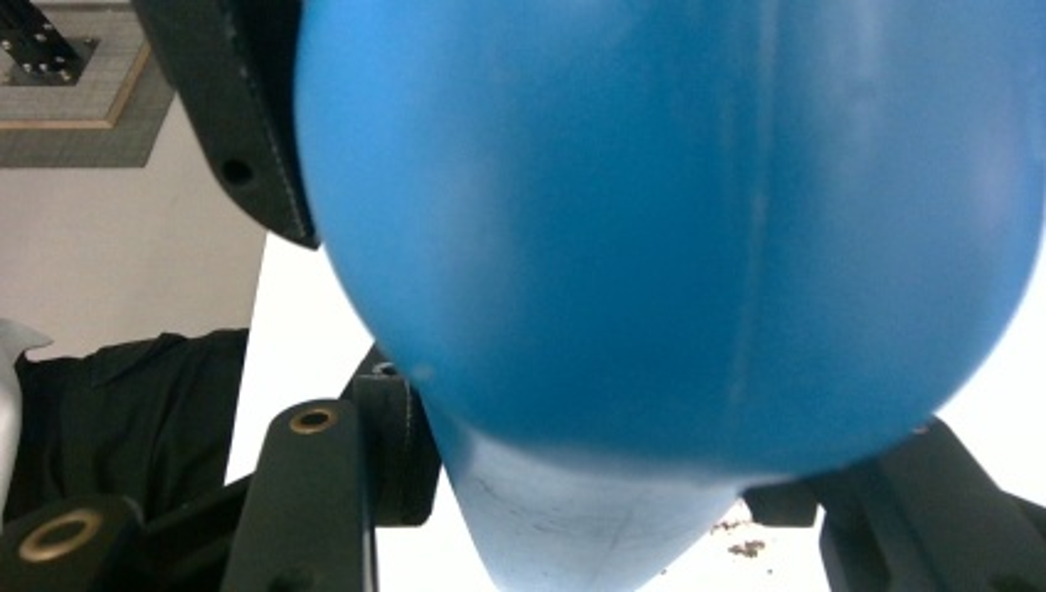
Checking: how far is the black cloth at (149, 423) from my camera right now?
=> 37.1 cm
